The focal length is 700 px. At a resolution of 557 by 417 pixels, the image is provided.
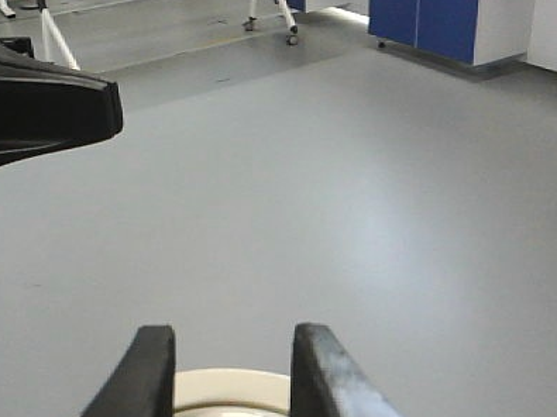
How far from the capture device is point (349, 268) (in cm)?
198.0

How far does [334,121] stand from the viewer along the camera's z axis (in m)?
2.956

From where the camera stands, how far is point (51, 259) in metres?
2.070

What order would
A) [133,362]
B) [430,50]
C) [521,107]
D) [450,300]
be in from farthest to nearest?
1. [430,50]
2. [521,107]
3. [450,300]
4. [133,362]

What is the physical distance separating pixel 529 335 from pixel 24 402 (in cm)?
117.1

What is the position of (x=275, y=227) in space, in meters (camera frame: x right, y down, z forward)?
(-0.009, 0.059, 2.190)

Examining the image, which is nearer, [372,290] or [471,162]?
[372,290]

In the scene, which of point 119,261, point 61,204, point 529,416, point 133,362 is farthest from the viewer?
point 61,204

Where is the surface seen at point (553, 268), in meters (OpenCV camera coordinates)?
(0.733, 0.160, 1.946)

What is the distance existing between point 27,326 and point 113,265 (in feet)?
1.067

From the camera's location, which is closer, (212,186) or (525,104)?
(212,186)

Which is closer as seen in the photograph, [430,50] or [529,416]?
[529,416]

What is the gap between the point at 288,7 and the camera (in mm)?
4054

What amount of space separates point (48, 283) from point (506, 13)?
2352mm

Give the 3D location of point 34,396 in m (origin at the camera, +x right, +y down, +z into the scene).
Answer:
(-0.549, 0.425, 1.551)

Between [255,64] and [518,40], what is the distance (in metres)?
1.284

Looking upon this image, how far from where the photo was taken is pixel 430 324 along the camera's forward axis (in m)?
1.743

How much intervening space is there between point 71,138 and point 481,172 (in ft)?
7.704

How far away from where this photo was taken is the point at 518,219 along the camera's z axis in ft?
7.163

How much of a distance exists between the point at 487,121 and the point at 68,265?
176.4 centimetres

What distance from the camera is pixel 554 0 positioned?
3.178 m

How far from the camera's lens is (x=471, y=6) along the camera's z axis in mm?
3149

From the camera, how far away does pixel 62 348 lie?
169.3cm
